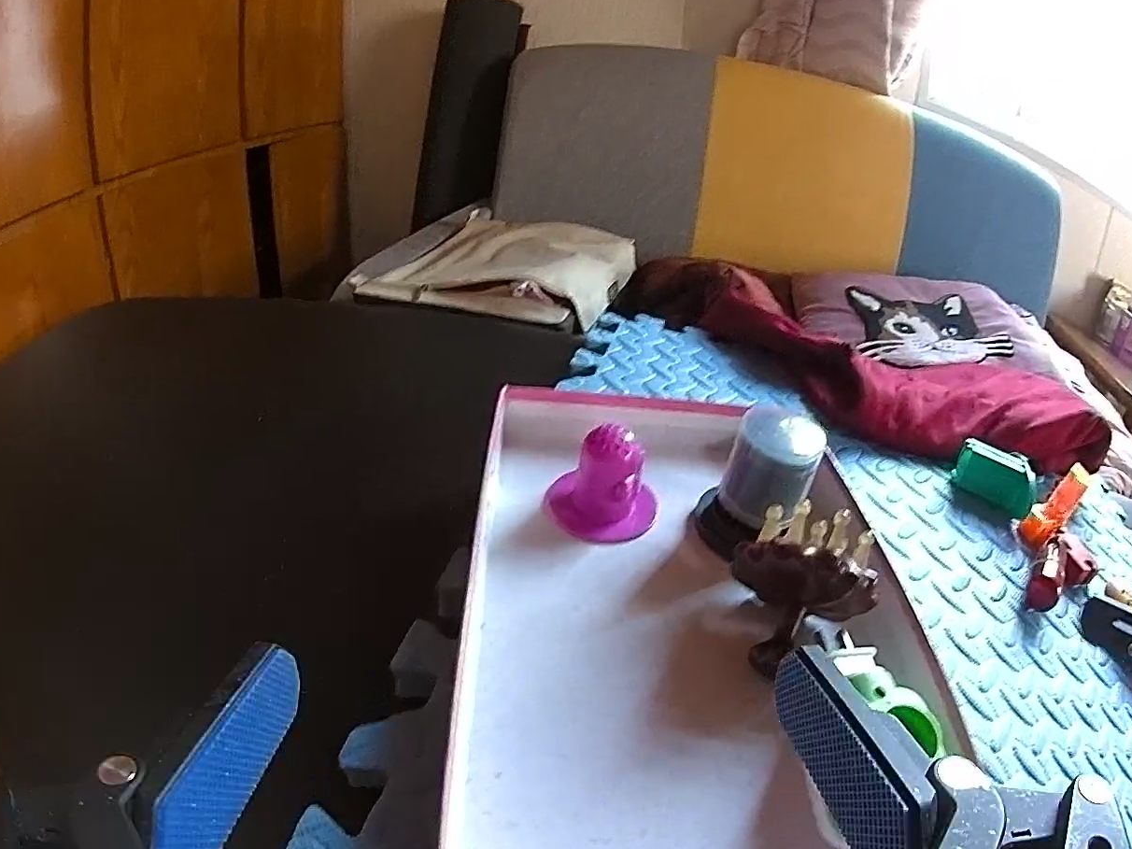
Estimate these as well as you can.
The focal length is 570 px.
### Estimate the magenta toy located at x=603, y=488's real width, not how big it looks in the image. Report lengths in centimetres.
5.0 centimetres or so.

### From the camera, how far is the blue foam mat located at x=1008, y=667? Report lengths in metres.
Roughly 0.211 metres.

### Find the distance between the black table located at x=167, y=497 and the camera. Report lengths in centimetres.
It's 30.5 centimetres away.

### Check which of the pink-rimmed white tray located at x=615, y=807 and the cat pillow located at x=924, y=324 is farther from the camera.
That's the cat pillow.

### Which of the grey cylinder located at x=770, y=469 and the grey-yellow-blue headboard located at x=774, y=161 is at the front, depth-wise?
Closer: the grey cylinder

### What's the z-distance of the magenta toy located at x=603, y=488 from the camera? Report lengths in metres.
Roughly 0.270 metres.

